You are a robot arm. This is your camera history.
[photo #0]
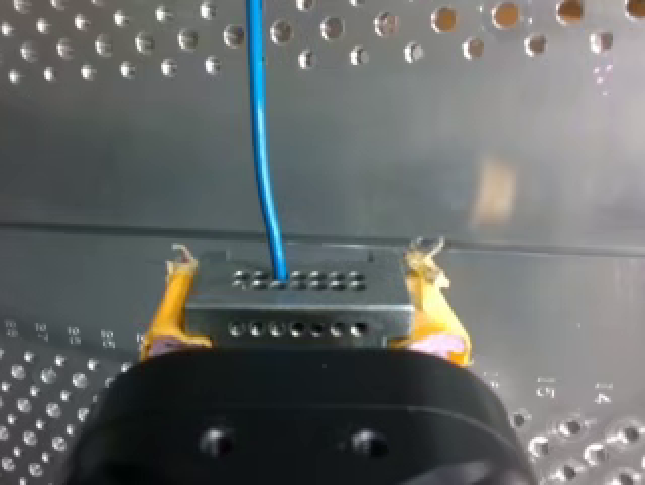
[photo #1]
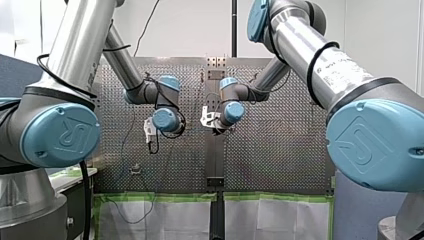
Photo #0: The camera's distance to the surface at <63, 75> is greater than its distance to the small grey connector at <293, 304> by 16 cm.
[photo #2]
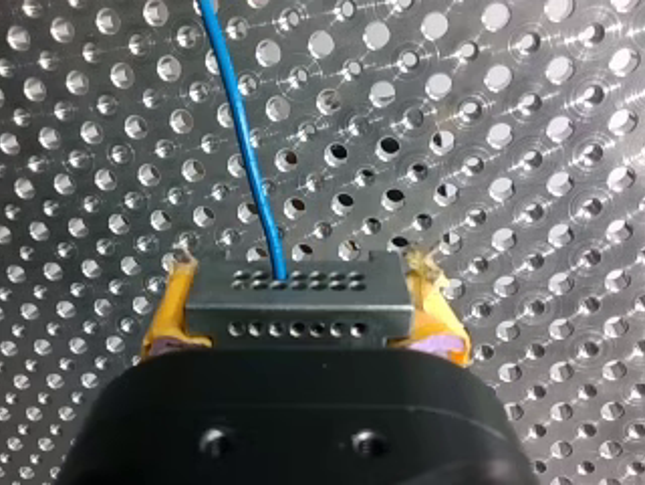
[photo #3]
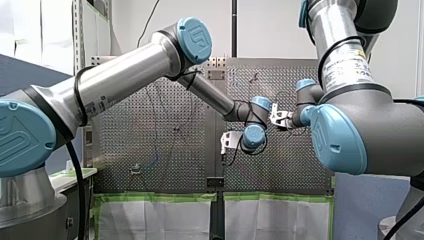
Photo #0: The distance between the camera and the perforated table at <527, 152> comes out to 22 cm.
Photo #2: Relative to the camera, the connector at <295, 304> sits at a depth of 11 cm.
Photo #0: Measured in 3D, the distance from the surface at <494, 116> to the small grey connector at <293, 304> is 14 cm.
